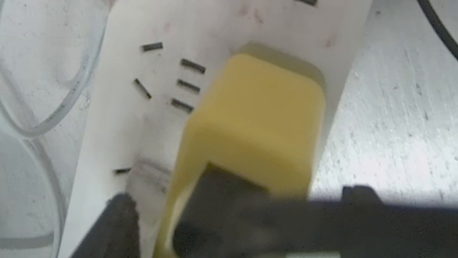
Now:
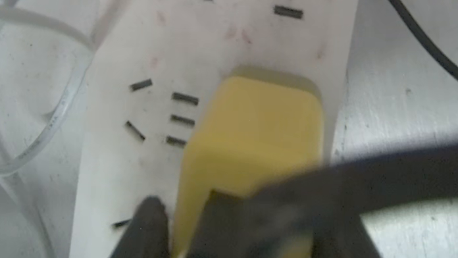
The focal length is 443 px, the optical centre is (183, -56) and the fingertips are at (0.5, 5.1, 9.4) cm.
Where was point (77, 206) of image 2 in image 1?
[81, 154]
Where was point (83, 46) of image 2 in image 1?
[102, 5]
